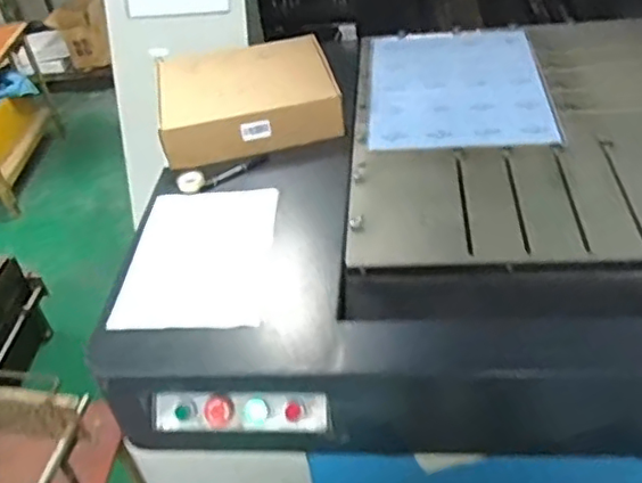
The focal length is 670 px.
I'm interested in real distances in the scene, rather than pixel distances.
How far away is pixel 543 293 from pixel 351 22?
895 millimetres

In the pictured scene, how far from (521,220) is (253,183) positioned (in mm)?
455

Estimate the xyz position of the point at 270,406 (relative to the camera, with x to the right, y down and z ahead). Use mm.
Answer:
(-68, 220, 890)

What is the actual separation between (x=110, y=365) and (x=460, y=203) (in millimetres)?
552

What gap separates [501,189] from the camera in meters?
1.028

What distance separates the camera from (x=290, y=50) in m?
1.285

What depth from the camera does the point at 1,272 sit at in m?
1.878

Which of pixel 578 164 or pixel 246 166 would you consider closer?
pixel 578 164

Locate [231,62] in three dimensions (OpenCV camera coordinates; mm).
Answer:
(-169, -339, 1261)

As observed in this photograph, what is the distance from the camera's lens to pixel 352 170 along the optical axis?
1107 millimetres

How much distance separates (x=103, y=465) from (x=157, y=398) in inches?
12.45

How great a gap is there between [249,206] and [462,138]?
0.394 metres

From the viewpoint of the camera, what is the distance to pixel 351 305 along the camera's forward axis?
35.39 inches

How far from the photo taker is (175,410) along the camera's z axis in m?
0.897

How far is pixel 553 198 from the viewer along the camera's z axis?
998 mm

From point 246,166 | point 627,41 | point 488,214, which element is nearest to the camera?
point 488,214

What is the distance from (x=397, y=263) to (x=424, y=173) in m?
0.218

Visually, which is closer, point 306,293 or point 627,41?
point 306,293

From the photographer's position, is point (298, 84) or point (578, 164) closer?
point (578, 164)

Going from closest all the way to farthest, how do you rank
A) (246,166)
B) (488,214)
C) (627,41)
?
(488,214)
(246,166)
(627,41)

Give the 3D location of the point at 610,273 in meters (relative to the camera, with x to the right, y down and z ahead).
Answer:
(0.388, 0.043, 0.893)

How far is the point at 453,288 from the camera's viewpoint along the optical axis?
35.47 inches

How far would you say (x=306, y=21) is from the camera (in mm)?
1589
